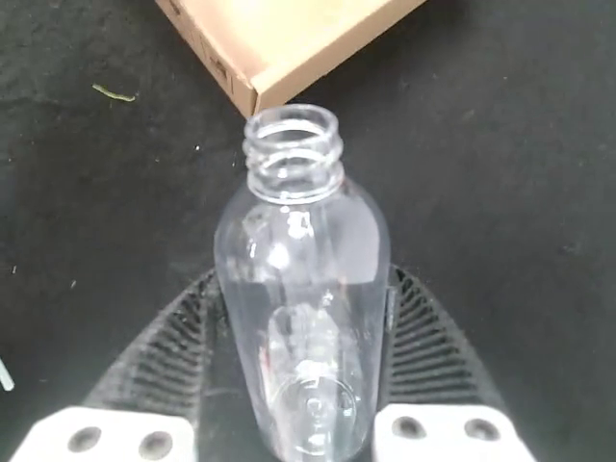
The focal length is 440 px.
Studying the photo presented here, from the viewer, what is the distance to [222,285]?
0.115 m

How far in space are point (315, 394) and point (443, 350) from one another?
0.134 feet

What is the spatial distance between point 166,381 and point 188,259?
0.142 metres

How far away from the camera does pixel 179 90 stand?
23.3 cm

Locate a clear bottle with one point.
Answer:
[303, 289]

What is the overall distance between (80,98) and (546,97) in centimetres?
25.9

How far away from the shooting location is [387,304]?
115 mm

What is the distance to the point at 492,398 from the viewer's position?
0.273 ft

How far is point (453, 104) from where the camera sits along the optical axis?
0.250m

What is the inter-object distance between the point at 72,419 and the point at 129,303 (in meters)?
0.153

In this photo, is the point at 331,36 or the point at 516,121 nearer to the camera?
the point at 331,36

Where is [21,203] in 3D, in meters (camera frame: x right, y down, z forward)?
(-0.141, -0.011, 0.220)

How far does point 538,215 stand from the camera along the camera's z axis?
0.253 meters

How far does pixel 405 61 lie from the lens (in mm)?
248

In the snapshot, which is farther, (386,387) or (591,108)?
(591,108)

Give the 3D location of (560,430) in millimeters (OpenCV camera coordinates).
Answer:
(146, 116, 247)

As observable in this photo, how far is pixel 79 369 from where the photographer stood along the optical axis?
22.0cm

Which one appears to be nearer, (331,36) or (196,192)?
(331,36)
